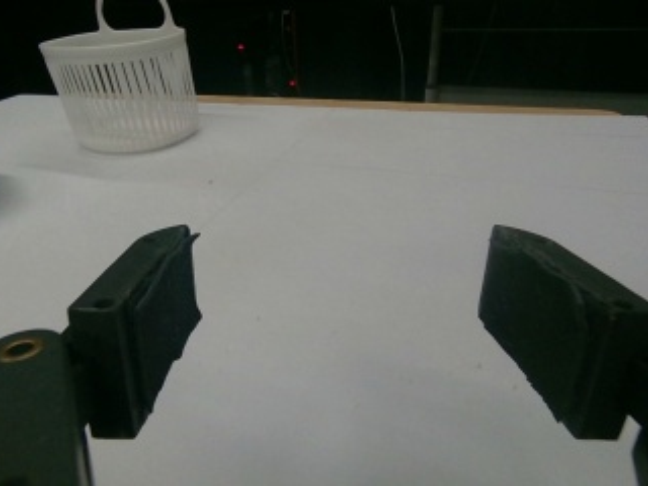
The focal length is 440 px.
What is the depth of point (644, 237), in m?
0.24
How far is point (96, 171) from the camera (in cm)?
37.9
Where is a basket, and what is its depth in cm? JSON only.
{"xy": [120, 69], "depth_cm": 36.1}
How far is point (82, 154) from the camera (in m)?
0.42
